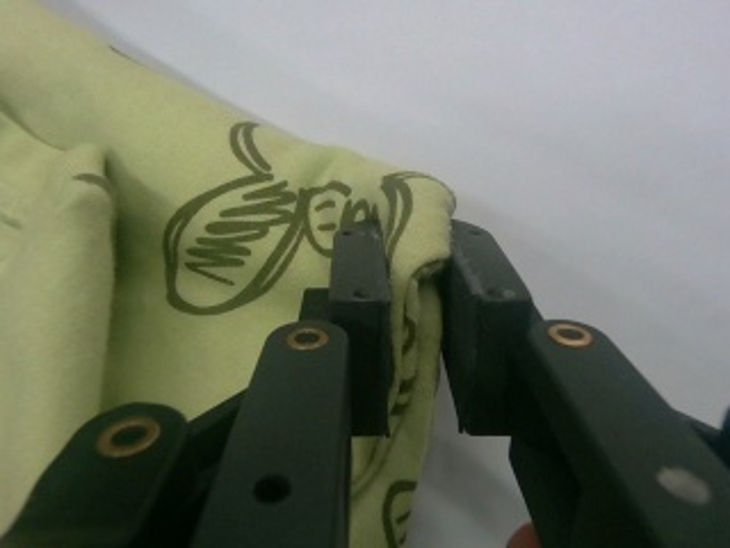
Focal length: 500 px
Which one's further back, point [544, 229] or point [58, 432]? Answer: The farther one is point [544, 229].
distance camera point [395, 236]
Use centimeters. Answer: Point [395, 236] sits about 9.8 centimetres away.
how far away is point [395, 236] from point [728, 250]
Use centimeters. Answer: Roughly 8.4 centimetres in a straight line.
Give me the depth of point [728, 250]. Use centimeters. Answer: Depth: 11.7 centimetres.
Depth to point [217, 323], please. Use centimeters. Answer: 13.4 centimetres or so.
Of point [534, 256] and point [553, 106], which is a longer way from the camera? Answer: That's point [553, 106].
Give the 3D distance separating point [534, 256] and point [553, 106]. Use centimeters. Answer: Roughly 5.3 centimetres.
